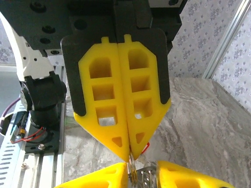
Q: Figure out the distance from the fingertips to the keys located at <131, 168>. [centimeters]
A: 0.6
